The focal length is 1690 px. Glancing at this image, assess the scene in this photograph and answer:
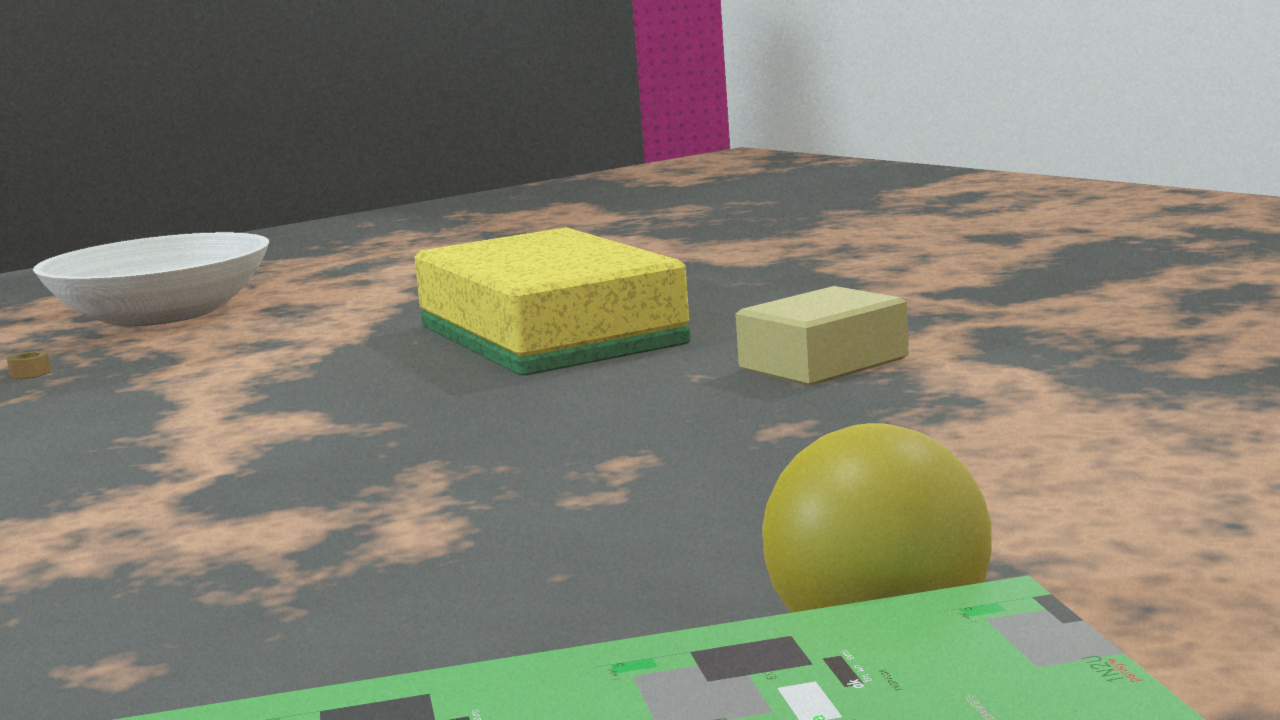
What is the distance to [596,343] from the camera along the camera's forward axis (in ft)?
1.817

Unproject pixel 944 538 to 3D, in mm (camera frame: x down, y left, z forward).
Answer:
(32, -54, 299)

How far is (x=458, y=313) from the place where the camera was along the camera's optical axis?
1.922 ft

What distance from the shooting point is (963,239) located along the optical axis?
2.328 ft

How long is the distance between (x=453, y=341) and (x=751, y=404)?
0.484ft

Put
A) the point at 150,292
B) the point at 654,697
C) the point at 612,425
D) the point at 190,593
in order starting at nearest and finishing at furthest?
the point at 654,697 < the point at 190,593 < the point at 612,425 < the point at 150,292

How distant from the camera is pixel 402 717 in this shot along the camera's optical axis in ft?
0.861

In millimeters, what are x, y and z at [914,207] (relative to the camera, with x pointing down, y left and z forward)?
(-72, -129, 795)

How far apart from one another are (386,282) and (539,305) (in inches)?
7.56

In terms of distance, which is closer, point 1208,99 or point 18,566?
point 18,566

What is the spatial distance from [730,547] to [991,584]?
9.4 centimetres

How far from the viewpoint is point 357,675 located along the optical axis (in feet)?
1.076

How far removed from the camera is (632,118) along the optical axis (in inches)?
46.29

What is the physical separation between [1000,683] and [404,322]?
0.410m

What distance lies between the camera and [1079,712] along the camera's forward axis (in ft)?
0.809

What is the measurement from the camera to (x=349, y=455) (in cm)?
47.3

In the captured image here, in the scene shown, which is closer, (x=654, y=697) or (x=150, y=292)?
(x=654, y=697)

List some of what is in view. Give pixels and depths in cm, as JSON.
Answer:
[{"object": "sponge", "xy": [553, 299], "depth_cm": 54.2}, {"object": "ball", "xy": [874, 520], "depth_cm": 29.8}]
